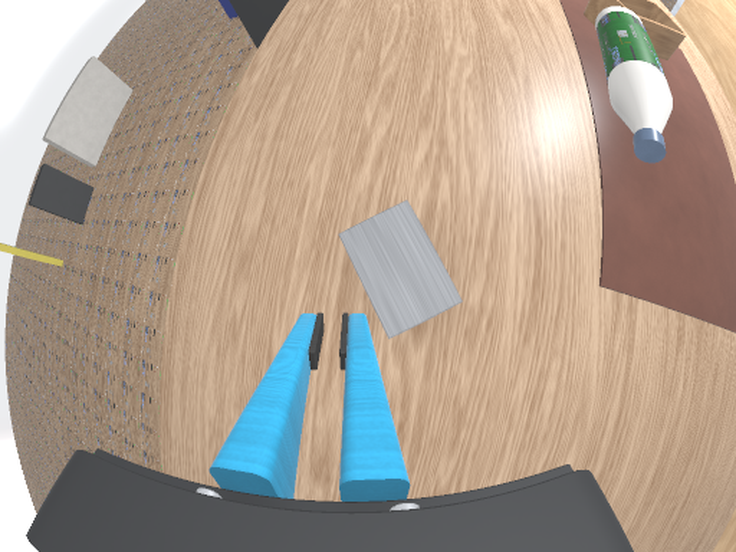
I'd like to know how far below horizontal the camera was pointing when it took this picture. 78°.
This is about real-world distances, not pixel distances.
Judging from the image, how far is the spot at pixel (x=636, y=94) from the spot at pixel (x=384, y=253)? 25.6 centimetres.
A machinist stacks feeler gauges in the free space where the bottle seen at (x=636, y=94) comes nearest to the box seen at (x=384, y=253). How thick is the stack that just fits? 19.6 centimetres.
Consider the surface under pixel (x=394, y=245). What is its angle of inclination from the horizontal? 0°.
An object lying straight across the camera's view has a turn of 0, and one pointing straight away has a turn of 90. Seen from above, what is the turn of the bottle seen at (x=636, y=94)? 69°.
